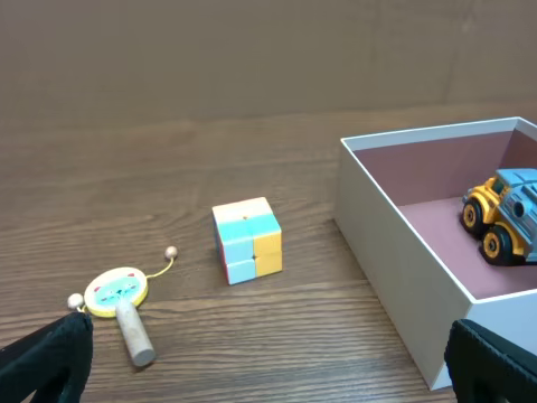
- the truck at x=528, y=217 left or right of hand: right
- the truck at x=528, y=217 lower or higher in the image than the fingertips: higher
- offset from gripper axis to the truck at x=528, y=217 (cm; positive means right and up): (20.5, -6.6)
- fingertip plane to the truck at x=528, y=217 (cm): 18.4
